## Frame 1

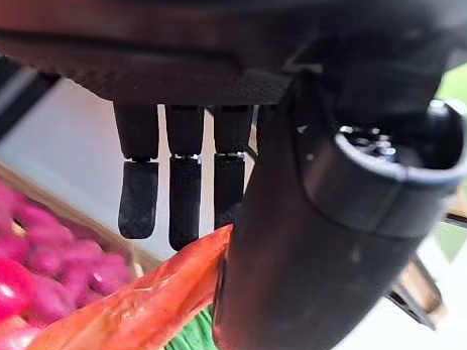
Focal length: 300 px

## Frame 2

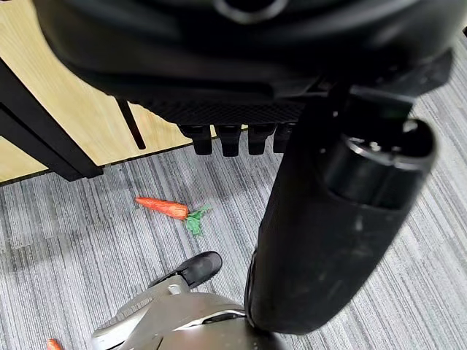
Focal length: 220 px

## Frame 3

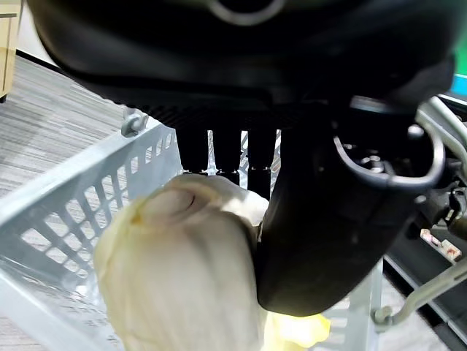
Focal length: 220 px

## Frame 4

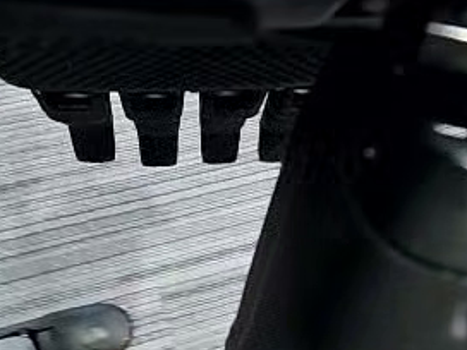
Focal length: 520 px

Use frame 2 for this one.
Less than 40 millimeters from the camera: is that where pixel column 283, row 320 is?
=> no
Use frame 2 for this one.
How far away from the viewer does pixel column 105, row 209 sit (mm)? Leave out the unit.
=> 621
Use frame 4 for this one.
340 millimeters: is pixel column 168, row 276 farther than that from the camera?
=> yes
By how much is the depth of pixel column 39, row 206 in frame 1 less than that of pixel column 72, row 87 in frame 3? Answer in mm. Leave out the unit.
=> 1250
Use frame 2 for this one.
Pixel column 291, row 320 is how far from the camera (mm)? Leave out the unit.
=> 82
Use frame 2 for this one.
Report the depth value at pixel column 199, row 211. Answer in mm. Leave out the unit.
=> 651
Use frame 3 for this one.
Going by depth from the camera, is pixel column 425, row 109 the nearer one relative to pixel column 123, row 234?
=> no
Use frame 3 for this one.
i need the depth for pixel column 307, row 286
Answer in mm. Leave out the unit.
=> 76
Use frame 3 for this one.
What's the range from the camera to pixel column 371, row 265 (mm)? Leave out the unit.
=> 66
